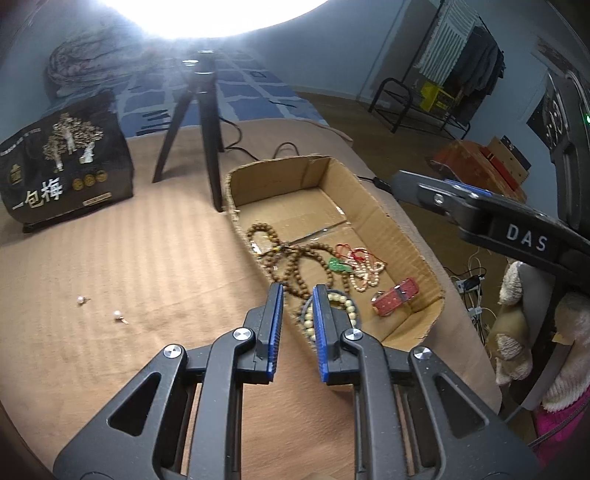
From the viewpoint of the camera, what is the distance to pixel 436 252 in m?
0.85

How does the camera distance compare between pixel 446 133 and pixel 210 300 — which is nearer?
pixel 210 300

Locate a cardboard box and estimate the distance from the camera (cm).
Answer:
(388, 221), 27.6 cm

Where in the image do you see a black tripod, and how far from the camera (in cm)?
[210,123], 22.8 cm

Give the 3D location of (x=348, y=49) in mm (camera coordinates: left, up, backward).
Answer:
(-407, 1428, -1311)

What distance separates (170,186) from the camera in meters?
0.29

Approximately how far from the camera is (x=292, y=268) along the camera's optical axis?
9.94 inches

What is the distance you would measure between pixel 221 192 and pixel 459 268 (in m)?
1.04

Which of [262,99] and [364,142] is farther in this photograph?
[364,142]

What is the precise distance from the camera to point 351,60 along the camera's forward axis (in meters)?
1.40

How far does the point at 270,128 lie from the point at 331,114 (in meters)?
1.15

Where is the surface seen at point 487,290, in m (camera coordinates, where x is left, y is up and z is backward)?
(-0.993, -0.295, -0.841)

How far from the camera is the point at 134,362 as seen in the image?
0.504 feet

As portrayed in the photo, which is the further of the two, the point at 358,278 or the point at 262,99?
the point at 262,99

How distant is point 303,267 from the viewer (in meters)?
0.27

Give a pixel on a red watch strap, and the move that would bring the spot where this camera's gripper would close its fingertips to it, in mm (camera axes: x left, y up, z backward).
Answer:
[396, 295], offset (-103, -29, -79)

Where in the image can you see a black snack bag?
[63,166]

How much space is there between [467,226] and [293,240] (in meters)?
0.21

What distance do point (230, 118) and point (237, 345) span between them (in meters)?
0.50

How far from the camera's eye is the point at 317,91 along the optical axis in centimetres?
158.5

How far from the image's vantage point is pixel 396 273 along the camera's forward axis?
279 mm
